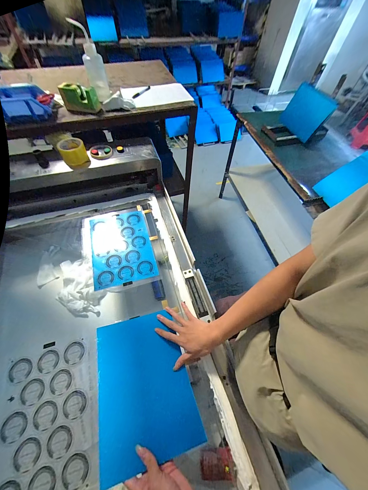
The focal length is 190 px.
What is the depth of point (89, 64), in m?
0.661
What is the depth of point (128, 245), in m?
0.694
